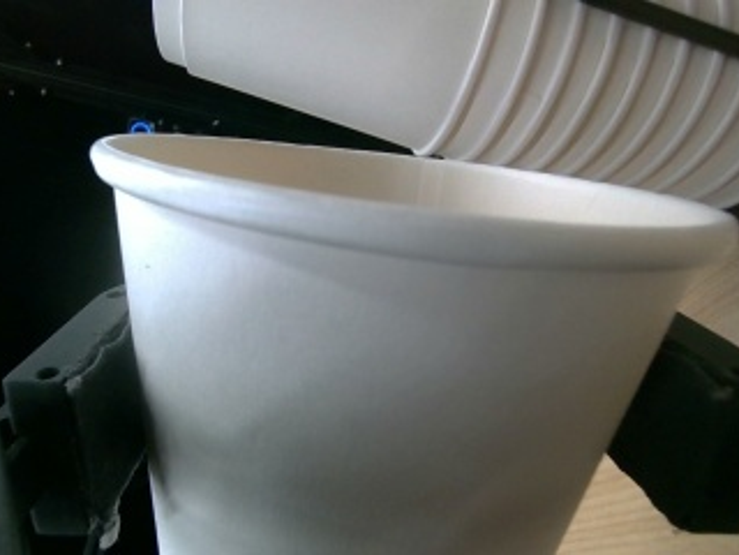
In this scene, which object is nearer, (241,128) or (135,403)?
(135,403)

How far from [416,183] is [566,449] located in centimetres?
9.1

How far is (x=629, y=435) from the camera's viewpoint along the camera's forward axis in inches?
3.19

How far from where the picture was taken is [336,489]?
0.058 metres

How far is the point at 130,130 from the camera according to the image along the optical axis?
140.1 centimetres

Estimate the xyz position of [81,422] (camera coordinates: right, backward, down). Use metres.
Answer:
(-0.037, -0.061, 0.018)

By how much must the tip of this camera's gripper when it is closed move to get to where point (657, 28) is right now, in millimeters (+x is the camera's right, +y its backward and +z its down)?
(92, -53, -85)

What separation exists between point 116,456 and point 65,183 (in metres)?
1.526

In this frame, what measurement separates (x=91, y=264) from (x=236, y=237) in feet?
4.770

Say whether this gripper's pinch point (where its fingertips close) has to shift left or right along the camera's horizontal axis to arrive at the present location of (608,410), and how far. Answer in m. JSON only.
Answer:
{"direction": "right", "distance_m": 0.031}

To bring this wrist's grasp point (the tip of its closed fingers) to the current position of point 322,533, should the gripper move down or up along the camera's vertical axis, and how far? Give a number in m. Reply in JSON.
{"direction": "down", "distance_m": 0.025}

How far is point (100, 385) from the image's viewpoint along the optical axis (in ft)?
0.212

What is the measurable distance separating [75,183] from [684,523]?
1562 millimetres

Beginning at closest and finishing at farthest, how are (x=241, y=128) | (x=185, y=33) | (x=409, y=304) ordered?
(x=409, y=304)
(x=185, y=33)
(x=241, y=128)

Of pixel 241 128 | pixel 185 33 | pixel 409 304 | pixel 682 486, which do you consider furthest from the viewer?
pixel 241 128

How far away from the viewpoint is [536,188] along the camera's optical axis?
11.9 centimetres

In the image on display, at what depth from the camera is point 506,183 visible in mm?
127

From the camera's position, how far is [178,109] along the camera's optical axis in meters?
1.387

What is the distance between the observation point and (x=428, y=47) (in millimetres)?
164

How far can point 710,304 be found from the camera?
233mm

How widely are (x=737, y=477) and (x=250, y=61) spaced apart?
17.1cm

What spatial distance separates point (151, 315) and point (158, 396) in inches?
0.48

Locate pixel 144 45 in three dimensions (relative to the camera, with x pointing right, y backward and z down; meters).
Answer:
(-0.617, -1.316, -0.637)

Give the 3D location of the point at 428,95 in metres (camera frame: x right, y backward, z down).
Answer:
(0.020, -0.174, -0.062)

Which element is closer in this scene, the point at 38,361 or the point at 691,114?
the point at 38,361

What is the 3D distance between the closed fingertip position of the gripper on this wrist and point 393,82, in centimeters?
9.4

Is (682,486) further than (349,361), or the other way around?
(682,486)
